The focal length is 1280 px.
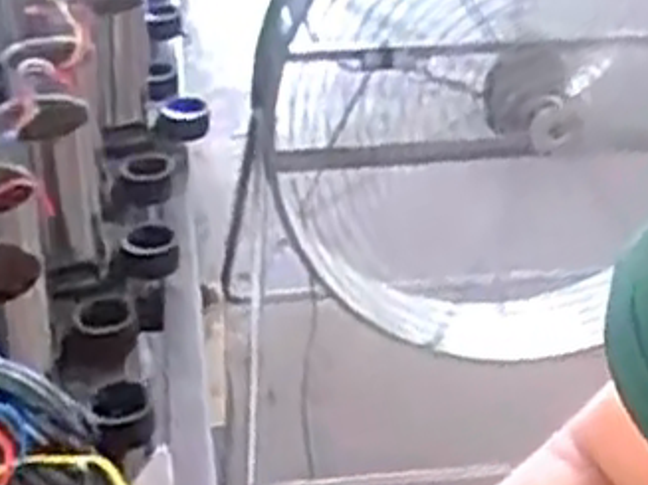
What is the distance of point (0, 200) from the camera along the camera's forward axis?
1.012m

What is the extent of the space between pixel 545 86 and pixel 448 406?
0.523 meters

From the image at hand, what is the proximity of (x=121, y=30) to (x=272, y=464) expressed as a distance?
114.5 centimetres

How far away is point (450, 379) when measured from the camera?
78.25 inches

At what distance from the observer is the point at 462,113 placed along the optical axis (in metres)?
1.821

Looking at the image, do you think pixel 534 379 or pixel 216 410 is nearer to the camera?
pixel 216 410

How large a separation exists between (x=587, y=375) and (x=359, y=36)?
2.315ft

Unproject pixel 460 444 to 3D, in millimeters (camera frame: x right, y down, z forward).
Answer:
(210, 311, 2021)

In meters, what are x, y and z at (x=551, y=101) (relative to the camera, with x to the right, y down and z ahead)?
(0.318, -0.197, 1.801)

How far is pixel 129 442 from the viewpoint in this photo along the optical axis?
0.971 metres

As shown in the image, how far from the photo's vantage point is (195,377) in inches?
52.42

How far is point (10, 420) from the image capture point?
72.6cm

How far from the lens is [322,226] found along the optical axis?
193.7 centimetres

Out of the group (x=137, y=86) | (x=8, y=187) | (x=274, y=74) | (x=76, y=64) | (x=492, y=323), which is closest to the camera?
(x=8, y=187)

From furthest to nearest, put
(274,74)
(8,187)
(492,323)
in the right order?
(492,323) → (274,74) → (8,187)

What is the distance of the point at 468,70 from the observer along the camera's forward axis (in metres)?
1.763

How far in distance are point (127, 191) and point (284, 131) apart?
0.487 m

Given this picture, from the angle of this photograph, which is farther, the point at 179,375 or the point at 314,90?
the point at 314,90

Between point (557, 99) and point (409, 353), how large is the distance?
0.434m

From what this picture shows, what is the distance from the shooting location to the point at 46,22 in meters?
1.253

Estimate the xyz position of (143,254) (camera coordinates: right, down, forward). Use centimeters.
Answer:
(-17.0, 1.1, 121.0)

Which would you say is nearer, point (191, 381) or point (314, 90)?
point (191, 381)

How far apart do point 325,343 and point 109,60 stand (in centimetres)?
73.3
